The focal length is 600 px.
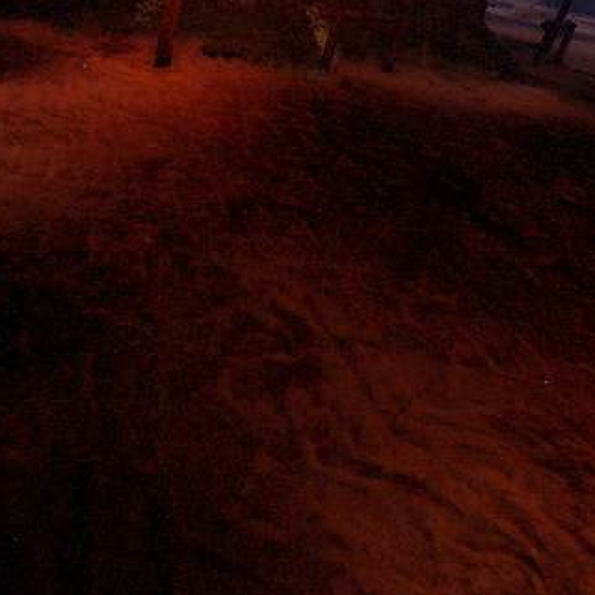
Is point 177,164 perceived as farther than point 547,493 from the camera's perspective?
Yes

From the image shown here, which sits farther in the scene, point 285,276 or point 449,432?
point 285,276

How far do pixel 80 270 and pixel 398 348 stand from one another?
6.03ft

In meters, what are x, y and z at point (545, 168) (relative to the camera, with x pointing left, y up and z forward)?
(-2.72, 1.50, 7.24)

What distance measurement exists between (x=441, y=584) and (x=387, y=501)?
0.34 meters

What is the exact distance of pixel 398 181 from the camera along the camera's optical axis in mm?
5693

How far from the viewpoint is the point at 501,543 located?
102 inches

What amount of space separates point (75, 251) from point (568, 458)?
108 inches

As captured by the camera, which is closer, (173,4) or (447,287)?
(447,287)

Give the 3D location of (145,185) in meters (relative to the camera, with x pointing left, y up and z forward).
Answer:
(1.17, 0.87, 4.38)

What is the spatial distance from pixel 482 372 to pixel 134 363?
1888 mm

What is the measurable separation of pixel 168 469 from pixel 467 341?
2039 mm

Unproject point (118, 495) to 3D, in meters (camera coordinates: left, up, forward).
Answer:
(0.68, -0.73, 2.21)

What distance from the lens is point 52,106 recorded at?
5.27 meters

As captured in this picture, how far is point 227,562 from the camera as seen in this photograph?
2.15 metres

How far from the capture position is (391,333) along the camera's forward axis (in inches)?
141

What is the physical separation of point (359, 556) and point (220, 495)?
0.54 m

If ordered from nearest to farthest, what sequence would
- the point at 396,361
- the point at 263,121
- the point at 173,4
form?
1. the point at 396,361
2. the point at 263,121
3. the point at 173,4

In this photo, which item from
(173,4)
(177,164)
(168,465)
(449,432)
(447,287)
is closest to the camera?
(168,465)

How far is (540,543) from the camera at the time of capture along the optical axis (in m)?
2.66

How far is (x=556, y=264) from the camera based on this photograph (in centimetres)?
500

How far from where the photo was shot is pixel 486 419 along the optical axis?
126 inches

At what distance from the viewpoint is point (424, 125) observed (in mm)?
7587
